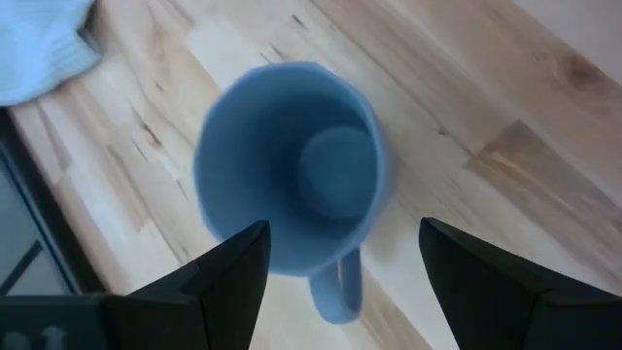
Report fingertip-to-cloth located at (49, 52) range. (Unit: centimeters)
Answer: 36.1
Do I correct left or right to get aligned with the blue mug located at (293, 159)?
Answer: left
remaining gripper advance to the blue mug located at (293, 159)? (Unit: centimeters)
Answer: 11.1
